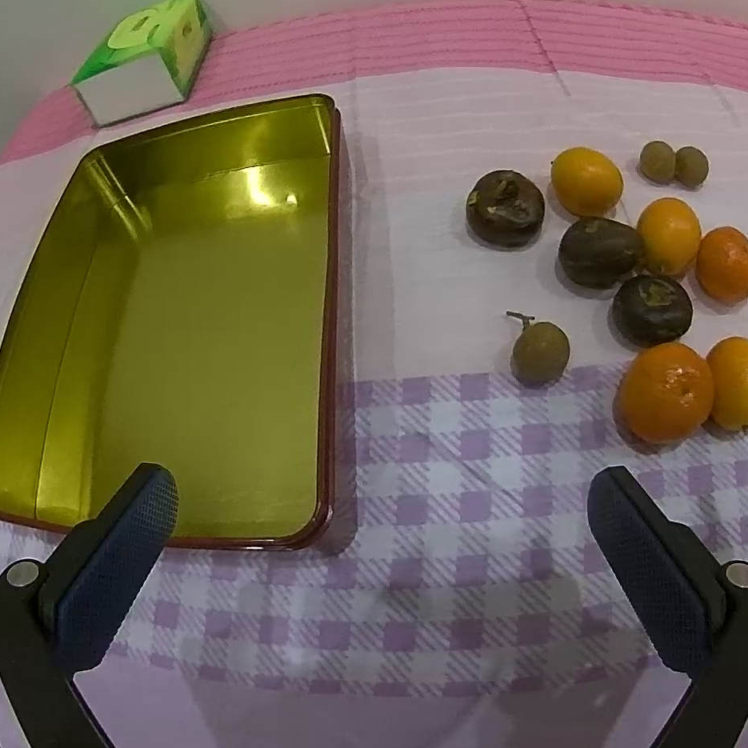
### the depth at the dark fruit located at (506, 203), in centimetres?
23.4cm from the camera.

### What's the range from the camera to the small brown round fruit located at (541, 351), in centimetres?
Somewhere near 19.4cm.

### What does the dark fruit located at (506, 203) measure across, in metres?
It measures about 0.039m.

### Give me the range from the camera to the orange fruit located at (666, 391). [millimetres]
It's about 165mm away.

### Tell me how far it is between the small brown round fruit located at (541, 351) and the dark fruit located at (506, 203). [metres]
It comes to 0.082m.

